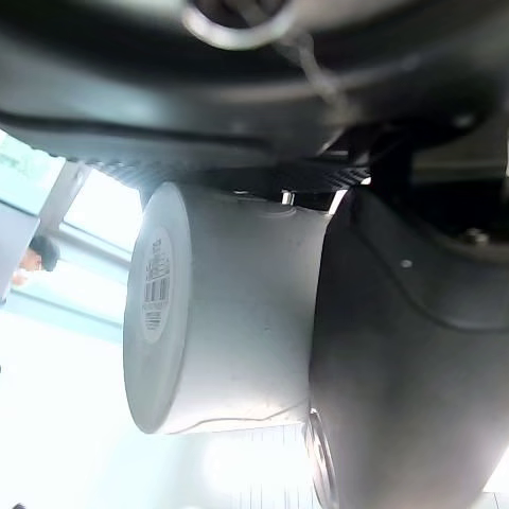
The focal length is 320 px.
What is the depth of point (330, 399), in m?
0.069
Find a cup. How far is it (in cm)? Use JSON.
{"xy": [221, 306], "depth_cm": 6.7}
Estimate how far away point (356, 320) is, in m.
0.061
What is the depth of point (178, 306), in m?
0.068
